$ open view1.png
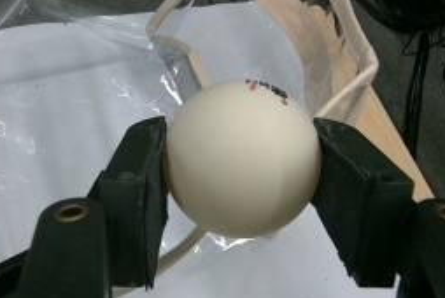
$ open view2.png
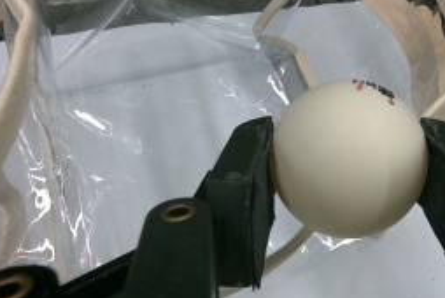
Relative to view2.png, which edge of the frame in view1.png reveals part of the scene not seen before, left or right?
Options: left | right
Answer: right
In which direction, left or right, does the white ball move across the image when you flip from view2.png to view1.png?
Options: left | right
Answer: left
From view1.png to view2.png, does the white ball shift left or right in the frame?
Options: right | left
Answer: right
